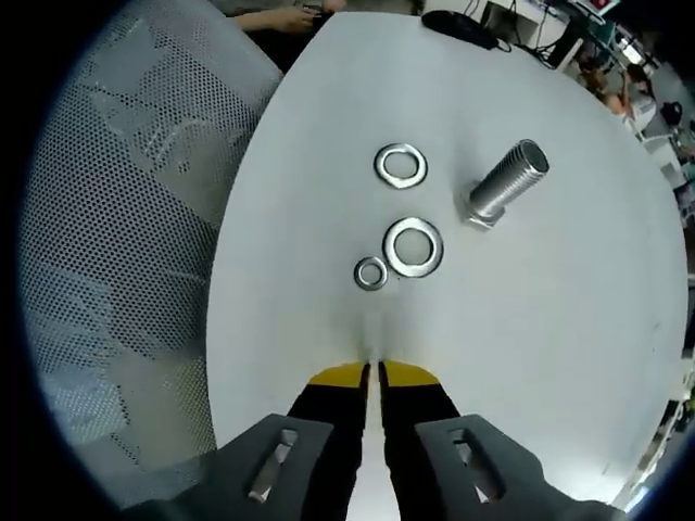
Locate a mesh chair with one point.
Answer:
(118,250)

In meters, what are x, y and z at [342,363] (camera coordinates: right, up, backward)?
(-0.012, -0.060, -0.124)

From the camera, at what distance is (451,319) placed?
127 millimetres

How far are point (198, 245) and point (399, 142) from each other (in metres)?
0.18

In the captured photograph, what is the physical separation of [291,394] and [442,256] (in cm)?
12.7

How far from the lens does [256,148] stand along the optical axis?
0.15 m

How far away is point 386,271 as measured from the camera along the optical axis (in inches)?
5.21

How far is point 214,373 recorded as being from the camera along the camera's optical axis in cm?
12.3

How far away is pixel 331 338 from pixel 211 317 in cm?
8.7

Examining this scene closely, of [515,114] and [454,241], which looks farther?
[515,114]

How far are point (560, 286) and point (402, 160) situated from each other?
0.15 meters

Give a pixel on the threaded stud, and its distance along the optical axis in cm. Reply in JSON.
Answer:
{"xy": [505, 187], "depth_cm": 9.3}

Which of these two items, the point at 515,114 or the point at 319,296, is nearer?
the point at 319,296

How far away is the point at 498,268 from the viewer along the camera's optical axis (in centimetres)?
13.1

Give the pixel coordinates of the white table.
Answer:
(565, 357)

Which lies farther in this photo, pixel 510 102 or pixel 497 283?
pixel 510 102

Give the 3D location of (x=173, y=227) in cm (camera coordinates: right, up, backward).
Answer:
(-14.9, 2.6, -13.3)

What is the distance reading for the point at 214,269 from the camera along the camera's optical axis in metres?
0.14

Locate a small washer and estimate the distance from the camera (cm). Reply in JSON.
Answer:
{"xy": [369, 272], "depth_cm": 13.2}

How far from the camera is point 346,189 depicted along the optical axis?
0.464 ft

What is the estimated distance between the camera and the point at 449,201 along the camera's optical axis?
139 mm
